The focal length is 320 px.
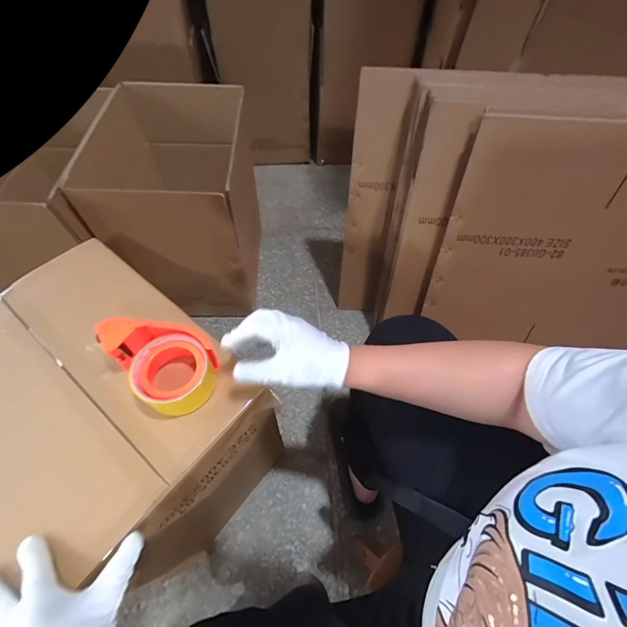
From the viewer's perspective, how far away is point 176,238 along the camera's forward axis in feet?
2.240

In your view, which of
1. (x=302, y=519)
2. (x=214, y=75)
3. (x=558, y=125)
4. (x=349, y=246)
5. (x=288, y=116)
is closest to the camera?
(x=558, y=125)

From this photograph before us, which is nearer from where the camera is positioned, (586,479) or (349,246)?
(586,479)

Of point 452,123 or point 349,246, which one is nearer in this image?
point 452,123

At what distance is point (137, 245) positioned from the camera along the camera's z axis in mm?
717

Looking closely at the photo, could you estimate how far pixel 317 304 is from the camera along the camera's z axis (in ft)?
3.306

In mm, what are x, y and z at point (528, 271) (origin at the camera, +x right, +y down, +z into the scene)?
(487, -95, 733)

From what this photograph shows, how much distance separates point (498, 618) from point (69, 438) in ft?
1.391

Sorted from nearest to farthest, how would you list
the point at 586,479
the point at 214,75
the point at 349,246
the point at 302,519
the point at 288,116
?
1. the point at 586,479
2. the point at 302,519
3. the point at 349,246
4. the point at 214,75
5. the point at 288,116

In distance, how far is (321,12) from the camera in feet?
3.205

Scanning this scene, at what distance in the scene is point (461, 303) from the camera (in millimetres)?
793

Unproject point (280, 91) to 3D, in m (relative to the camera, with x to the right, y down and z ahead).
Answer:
(-0.118, -0.791, 1.154)

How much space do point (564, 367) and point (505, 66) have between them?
865 millimetres

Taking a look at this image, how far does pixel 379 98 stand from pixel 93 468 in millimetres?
779

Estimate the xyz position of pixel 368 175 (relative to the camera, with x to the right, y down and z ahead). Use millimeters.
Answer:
(131, -328, 771)

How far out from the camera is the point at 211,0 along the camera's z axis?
38.45 inches

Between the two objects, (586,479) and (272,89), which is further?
(272,89)

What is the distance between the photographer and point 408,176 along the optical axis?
2.274ft

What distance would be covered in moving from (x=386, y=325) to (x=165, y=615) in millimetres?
699

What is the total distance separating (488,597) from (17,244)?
1.007 meters

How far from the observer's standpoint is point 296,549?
687 millimetres

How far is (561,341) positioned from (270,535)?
0.856m

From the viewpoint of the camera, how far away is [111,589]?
0.288 metres
